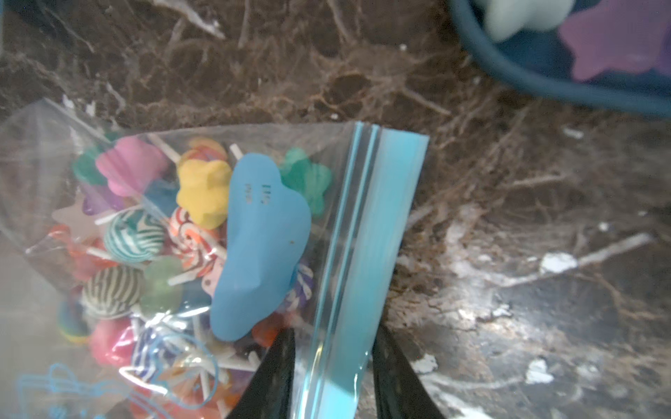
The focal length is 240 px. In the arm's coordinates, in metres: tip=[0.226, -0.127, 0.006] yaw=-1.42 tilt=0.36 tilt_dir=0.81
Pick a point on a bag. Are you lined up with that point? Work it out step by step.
Bag: at (152, 225)
Where the gripper would land: (332, 342)
Gap right in the image ≈ -0.069 m
Gap up in the image ≈ 0.045 m
Image right, in the arm's axes = (cos(yaw), sin(yaw)) = (cos(-1.42), sin(-1.42)) = (0.150, -0.989)
Image up, in the arm's axes = (-sin(yaw), cos(yaw)) = (0.989, 0.150)
Move = gap right · image right + gap up · image up = -0.069 · (0.150, -0.989) + 0.045 · (0.989, 0.150) = (0.034, 0.075) m
Goal = tip + move = (0.226, -0.127) + (0.034, 0.075) = (0.260, -0.052) m
Length of the move = √(0.034² + 0.075²) = 0.082 m
Lined up (within 0.02 m)? 0.082 ≥ 0.02, so no
